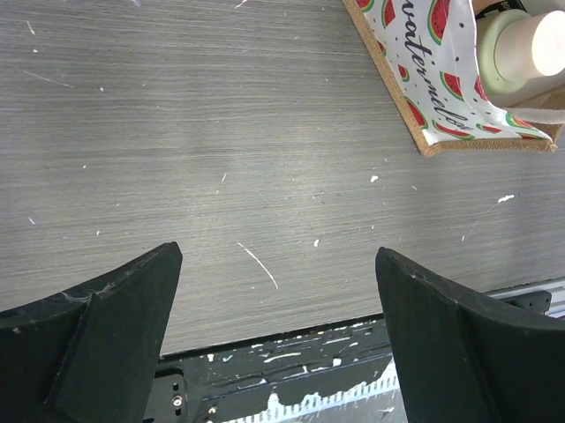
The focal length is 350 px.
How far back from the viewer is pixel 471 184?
18.92 inches

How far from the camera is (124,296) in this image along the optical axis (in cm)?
9.6

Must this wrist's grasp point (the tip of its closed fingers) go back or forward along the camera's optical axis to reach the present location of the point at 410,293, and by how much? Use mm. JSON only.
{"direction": "back", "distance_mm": 40}

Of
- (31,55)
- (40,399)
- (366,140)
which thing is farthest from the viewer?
(366,140)

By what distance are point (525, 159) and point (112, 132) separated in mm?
549

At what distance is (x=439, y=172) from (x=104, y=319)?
45.7 cm

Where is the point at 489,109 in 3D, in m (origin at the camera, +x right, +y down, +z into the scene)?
(0.168, -0.084, 0.279)

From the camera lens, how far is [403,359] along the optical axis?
11.7 cm

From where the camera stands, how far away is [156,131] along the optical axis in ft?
1.10

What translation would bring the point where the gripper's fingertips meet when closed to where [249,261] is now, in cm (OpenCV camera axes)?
(-3.6, 3.9, 24.9)

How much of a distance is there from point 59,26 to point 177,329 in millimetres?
315

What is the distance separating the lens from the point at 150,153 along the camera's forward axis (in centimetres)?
33.8

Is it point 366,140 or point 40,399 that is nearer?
point 40,399

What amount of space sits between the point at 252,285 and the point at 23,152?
0.857 feet

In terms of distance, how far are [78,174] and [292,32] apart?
0.832 ft

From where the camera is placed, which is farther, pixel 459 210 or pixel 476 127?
pixel 459 210

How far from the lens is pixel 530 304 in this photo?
1.877 ft

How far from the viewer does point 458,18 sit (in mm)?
257

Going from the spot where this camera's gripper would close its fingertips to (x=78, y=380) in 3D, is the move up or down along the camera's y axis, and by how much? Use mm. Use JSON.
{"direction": "down", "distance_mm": 20}

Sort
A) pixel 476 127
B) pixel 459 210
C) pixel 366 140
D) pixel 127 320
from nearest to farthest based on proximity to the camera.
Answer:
pixel 127 320, pixel 476 127, pixel 366 140, pixel 459 210

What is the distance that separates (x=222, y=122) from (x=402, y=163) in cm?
23.0

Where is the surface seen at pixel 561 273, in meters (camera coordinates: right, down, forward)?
(0.486, 0.106, 0.596)

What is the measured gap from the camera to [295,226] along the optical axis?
407 mm

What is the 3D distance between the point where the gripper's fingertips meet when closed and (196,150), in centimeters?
23.3

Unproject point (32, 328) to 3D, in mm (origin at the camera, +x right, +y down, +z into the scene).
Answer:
(-44, 20, 60)

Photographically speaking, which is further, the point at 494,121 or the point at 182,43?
the point at 182,43

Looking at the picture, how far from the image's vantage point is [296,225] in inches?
16.03
